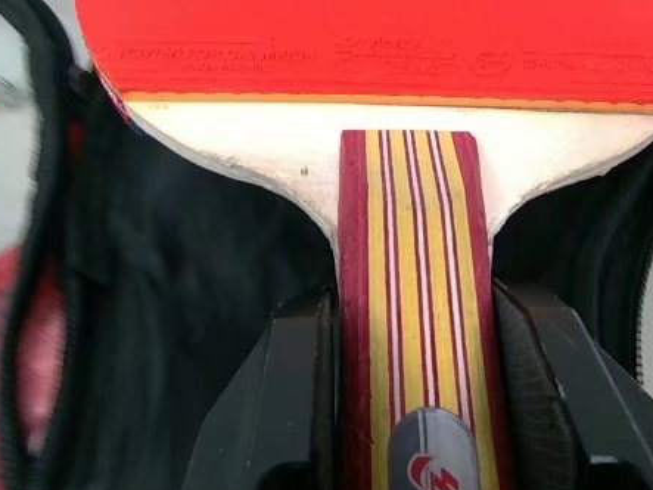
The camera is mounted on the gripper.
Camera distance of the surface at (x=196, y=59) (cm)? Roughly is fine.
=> 12 cm
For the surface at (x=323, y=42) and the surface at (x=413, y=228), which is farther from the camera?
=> the surface at (x=323, y=42)
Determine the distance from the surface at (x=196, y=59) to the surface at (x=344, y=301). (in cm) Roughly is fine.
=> 6 cm
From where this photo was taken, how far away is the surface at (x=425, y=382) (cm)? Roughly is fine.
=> 8 cm
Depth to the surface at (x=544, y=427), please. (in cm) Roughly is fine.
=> 6 cm
